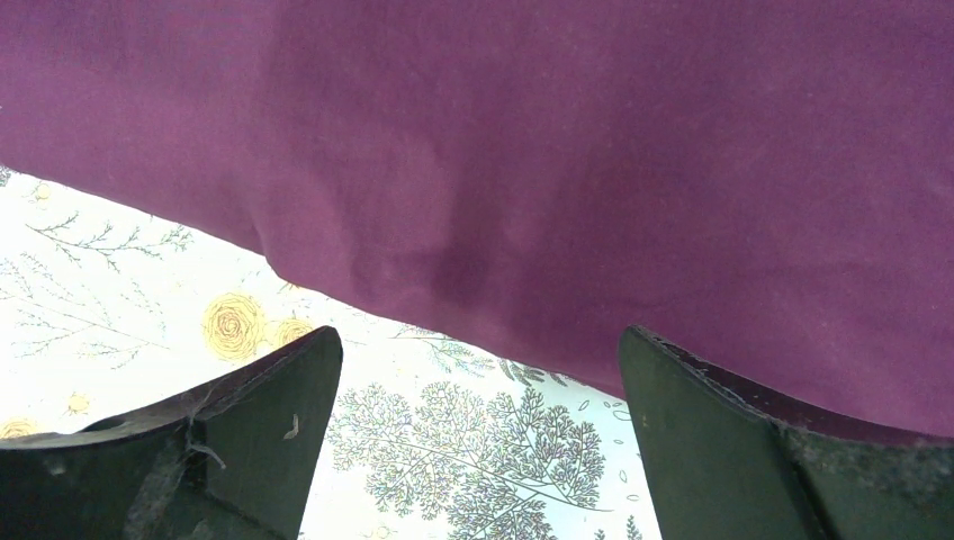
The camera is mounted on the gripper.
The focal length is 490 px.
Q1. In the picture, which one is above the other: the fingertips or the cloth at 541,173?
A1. The cloth at 541,173

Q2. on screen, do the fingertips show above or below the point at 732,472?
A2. Above

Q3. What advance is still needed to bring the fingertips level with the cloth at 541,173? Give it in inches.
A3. About 4.2 inches

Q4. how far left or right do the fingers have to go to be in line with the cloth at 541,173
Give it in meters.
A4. Right by 0.030 meters

